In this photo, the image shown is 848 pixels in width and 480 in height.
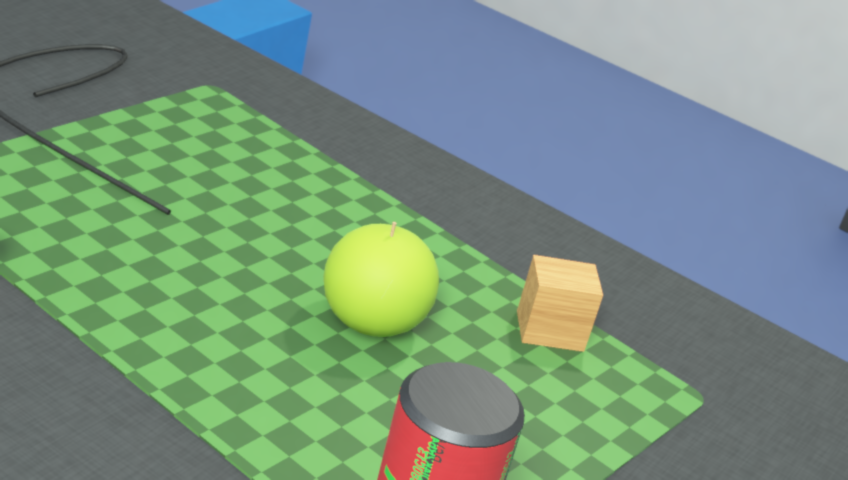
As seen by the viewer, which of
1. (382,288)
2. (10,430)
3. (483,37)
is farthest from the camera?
(483,37)

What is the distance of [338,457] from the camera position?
842 millimetres

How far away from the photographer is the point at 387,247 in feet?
3.013

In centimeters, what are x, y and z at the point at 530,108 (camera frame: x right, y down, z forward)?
(24.1, -29.8, 316.3)

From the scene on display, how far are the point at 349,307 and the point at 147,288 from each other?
141mm

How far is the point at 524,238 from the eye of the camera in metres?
1.109

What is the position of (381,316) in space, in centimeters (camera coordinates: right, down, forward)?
(-2.8, 5.0, 91.6)

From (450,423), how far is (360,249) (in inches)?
9.61

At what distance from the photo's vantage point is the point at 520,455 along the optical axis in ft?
2.885

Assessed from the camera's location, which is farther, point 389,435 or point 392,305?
point 392,305

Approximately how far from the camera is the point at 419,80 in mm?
3165

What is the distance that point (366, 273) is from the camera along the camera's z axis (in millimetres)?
910

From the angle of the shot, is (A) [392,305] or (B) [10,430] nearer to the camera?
(B) [10,430]

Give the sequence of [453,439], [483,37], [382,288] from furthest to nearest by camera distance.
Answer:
[483,37] → [382,288] → [453,439]

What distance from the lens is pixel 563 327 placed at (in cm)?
97.8

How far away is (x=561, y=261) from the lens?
3.251 feet

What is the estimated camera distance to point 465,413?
2.314 feet

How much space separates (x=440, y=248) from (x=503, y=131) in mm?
1992

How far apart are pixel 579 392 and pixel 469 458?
0.266 m

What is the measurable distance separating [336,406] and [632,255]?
0.340m

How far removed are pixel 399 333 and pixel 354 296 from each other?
4.6cm

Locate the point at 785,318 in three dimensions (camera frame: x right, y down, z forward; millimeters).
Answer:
(679, 147, 2625)

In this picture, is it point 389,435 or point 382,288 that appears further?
point 382,288
